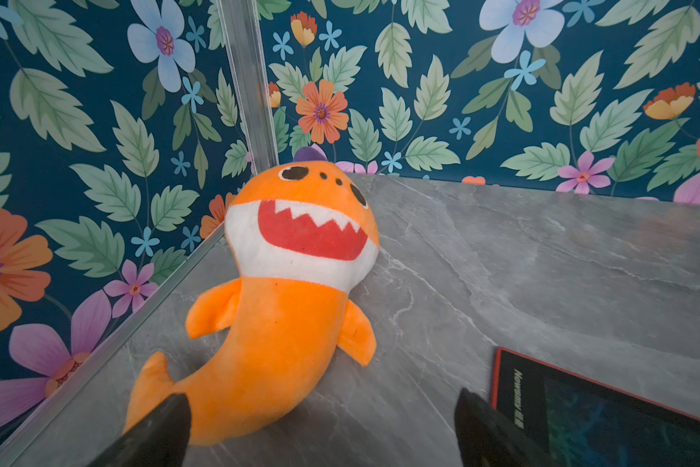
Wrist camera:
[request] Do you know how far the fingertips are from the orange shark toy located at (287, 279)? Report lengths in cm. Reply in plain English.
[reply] Straight-line range from the fingertips to the orange shark toy located at (287, 279): 9.4 cm.
